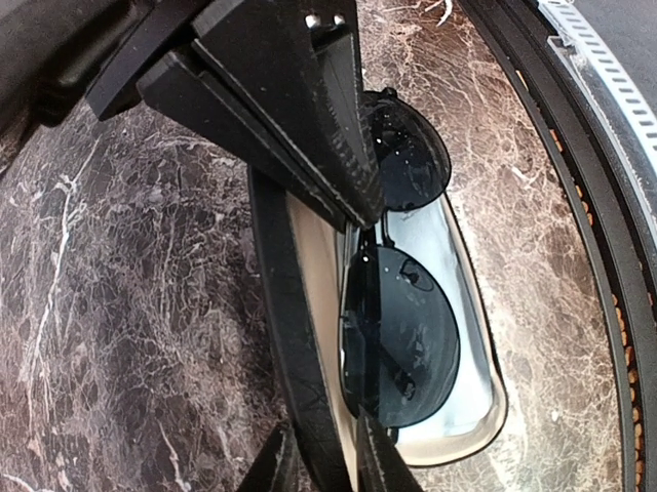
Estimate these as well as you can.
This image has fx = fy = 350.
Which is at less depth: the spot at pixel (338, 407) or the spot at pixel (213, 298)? The spot at pixel (338, 407)
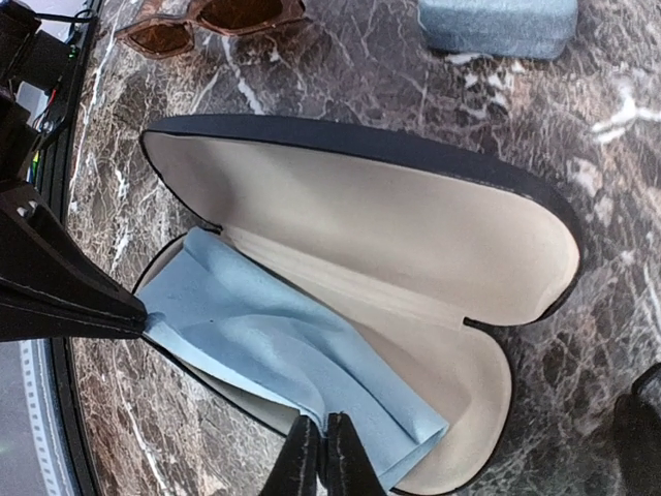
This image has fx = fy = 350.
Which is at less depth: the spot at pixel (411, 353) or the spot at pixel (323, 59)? The spot at pixel (411, 353)
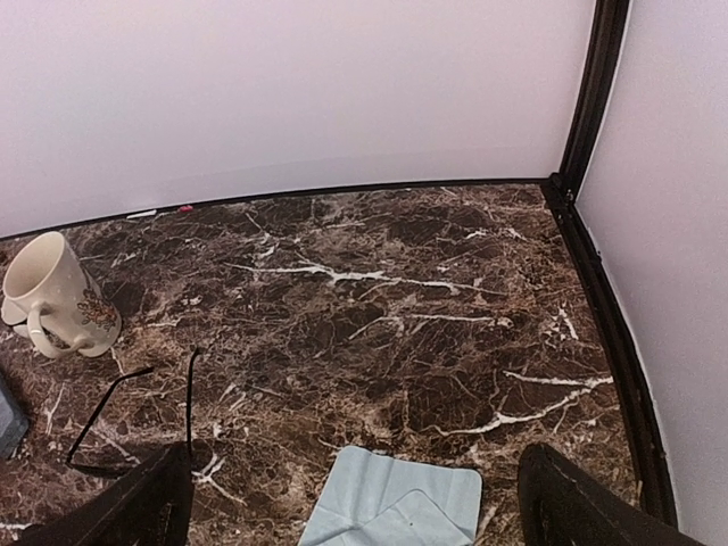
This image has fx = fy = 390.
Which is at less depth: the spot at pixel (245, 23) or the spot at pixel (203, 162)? The spot at pixel (245, 23)
